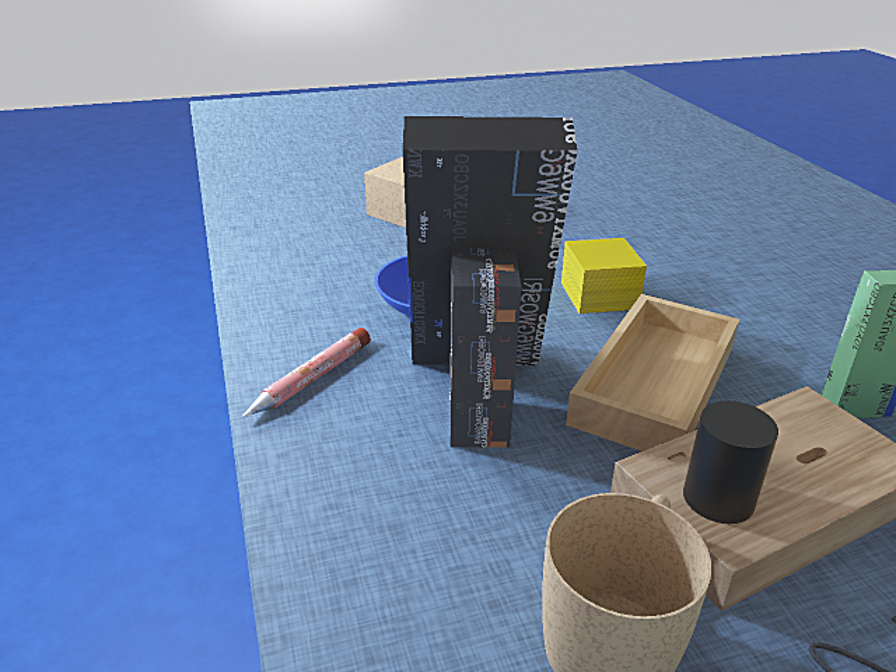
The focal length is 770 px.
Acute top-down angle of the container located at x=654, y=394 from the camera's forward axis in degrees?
29

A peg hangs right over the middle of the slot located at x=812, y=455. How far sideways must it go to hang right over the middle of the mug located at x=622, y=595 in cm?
20.0

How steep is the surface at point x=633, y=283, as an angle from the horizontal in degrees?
90

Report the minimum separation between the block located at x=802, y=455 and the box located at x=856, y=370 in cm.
2.6

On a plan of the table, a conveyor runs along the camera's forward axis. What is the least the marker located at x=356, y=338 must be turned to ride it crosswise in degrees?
55

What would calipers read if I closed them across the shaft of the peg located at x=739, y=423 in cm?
4.4

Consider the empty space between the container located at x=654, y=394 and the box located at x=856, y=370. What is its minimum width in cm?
7.9

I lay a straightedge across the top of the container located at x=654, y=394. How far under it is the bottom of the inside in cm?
2.4

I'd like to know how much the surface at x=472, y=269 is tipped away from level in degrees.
0

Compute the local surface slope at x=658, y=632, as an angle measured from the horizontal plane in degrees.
89

